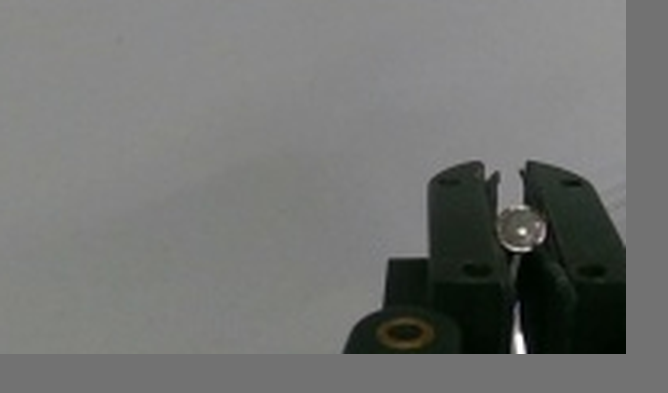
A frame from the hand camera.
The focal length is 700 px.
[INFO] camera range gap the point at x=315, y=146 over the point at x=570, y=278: 8.8 cm
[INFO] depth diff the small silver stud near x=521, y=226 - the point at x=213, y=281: -6.6 cm
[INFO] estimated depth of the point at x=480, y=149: 15.7 cm
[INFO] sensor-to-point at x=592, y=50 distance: 16.1 cm
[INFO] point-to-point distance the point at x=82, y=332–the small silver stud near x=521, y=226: 10.4 cm
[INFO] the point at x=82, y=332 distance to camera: 15.6 cm
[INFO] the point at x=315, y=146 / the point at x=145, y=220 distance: 4.1 cm
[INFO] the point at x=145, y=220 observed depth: 16.4 cm
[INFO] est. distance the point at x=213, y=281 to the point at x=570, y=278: 9.5 cm
